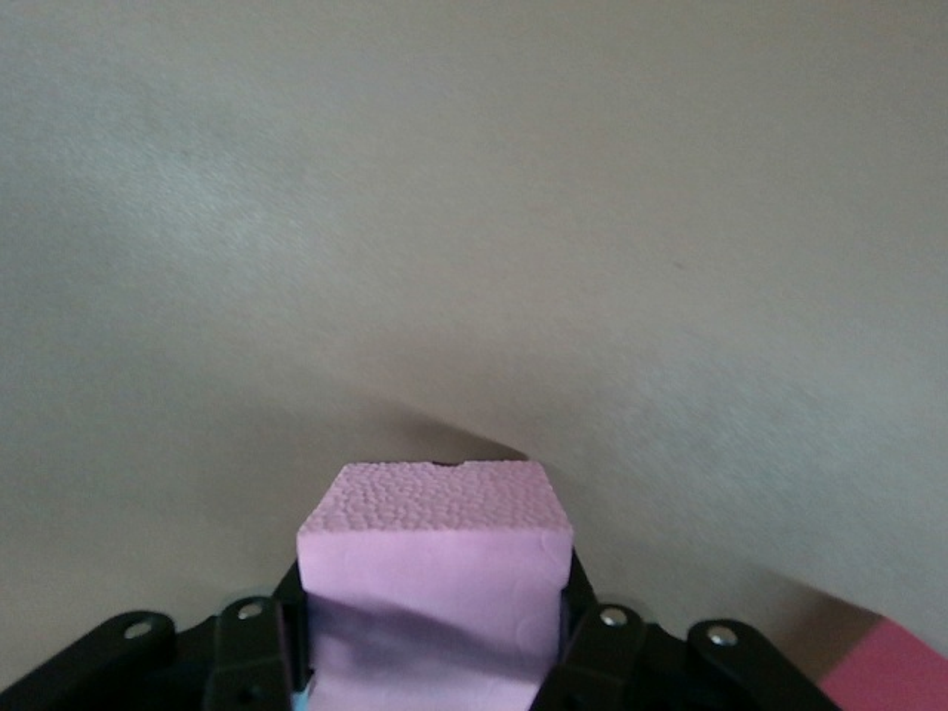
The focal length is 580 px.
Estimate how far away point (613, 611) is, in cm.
11.5
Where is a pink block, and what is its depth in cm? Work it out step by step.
Position in the image: (436, 566)
Opposite edges: (304, 586), (562, 586)
Size in pixels = 562 - 304 = 258 px
Real size ≈ 5.7 cm
Depth = focal length · real size / size in pixels = 580 · 5.7 / 258 = 12.8 cm
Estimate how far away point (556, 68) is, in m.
0.173
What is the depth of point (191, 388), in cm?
17.6
